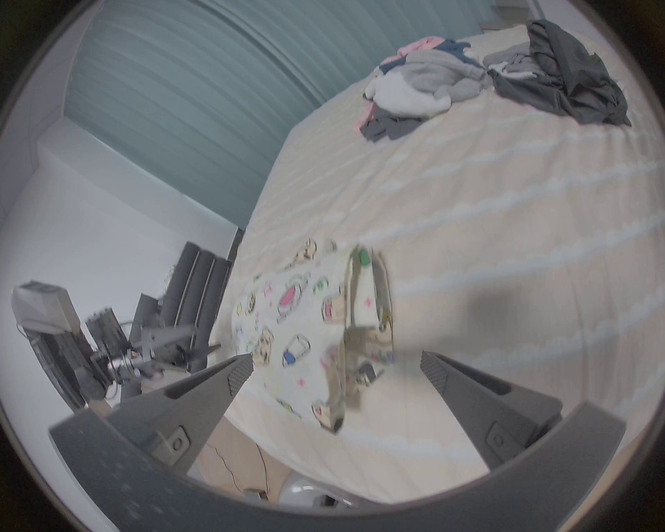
**Question:** I need to know which is nearer the camera, the spot at pixel (x=241, y=225) or the spot at pixel (x=338, y=343). Reply in plain English.
**Answer:** The spot at pixel (x=338, y=343) is the nearer one.

**Question:** How far off is the spot at pixel (x=404, y=373) from whoever took this picture? Reply in plain English.
**Answer:** 145 millimetres.

**Question:** Of the two, the spot at pixel (x=282, y=229) and the spot at pixel (x=477, y=162), which one is farther back? Reply in plain English.
**Answer:** The spot at pixel (x=282, y=229), by depth.

